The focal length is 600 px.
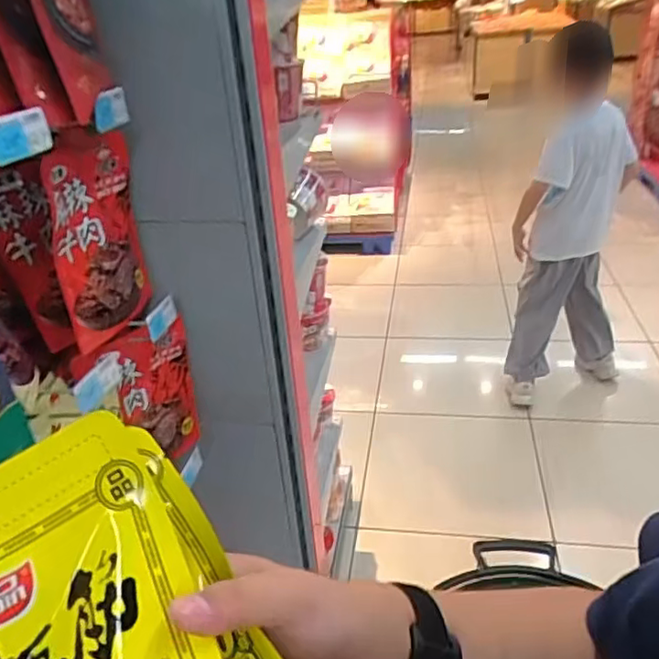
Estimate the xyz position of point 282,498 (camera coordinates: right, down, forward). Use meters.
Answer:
(-0.101, 0.361, 1.279)

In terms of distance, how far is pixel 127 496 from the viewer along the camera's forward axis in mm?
274

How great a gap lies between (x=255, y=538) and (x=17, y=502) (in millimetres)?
1108

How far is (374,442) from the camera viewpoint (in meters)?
2.217

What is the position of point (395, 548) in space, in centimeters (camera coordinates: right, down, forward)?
(21.6, 71.5, 195.3)

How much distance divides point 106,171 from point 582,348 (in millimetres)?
2390

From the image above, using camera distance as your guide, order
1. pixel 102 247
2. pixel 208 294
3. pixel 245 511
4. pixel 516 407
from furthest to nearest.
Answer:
pixel 516 407, pixel 245 511, pixel 208 294, pixel 102 247

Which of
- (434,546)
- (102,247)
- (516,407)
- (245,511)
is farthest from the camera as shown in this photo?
(516,407)

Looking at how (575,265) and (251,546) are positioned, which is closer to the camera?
(251,546)

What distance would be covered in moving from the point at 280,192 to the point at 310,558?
31.37 inches

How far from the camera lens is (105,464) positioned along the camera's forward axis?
0.897 ft

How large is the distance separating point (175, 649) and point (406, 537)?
1.861 metres

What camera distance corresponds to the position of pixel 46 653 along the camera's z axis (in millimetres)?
251

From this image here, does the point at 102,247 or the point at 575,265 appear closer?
the point at 102,247

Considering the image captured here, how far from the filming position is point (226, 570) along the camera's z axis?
0.276 meters

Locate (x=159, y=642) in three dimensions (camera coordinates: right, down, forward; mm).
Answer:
(-67, 124, 237)

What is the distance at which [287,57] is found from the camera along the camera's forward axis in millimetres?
1199

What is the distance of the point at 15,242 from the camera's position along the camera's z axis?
2.619ft

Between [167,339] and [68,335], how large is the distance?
0.562 feet

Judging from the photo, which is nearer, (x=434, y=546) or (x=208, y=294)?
(x=208, y=294)

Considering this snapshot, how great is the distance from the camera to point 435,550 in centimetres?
196.7

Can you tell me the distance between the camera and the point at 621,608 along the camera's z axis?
14.26 inches

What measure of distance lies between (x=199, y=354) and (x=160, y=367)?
0.098 metres
